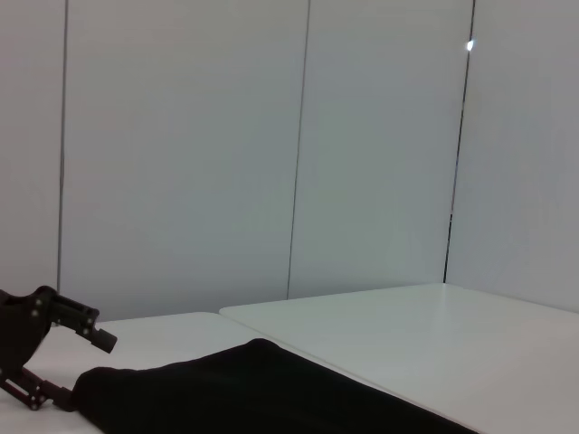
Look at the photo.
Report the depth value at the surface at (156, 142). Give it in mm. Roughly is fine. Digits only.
849
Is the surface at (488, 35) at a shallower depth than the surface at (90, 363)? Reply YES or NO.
NO
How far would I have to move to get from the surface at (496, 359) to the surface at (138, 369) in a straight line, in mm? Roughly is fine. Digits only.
438
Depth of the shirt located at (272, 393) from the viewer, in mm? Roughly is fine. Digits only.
525
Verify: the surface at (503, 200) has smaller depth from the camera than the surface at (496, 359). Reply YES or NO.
NO
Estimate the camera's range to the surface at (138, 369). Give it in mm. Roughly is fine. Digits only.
582
